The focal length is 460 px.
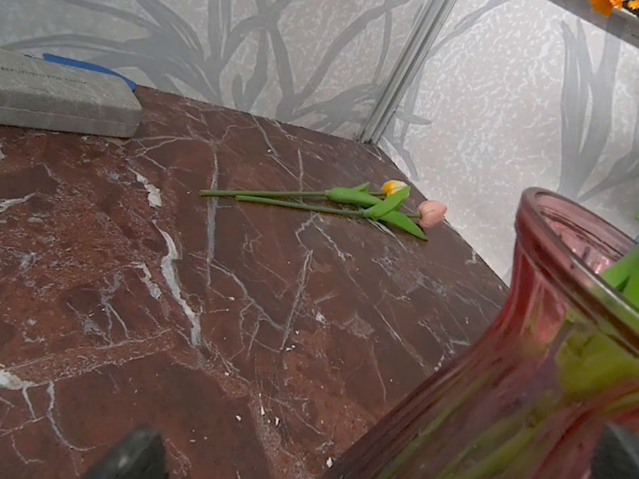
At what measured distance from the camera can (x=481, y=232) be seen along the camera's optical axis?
743mm

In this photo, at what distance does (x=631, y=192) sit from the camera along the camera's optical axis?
0.569m

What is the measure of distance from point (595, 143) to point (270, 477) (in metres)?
0.580

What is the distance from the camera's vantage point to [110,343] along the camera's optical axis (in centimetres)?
31.3

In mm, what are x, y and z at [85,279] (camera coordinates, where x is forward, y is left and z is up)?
(340, 156, -23)

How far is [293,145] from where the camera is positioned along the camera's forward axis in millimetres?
681

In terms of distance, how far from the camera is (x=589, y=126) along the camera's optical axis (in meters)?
0.608

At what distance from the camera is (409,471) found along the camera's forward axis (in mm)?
198

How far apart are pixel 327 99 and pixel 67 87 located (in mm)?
482

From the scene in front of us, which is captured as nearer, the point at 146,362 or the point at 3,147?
the point at 146,362

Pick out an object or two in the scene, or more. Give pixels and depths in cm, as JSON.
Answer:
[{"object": "grey case", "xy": [19, 97], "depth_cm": 41.3}]

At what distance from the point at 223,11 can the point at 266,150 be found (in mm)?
216

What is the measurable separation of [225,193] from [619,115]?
529mm

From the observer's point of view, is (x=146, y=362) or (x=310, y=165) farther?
(x=310, y=165)

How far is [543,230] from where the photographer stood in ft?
0.474

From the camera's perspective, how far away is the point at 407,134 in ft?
2.847

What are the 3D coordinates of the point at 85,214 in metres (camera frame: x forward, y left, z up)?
(0.386, 0.180, 0.021)

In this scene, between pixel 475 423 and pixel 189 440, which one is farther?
pixel 189 440
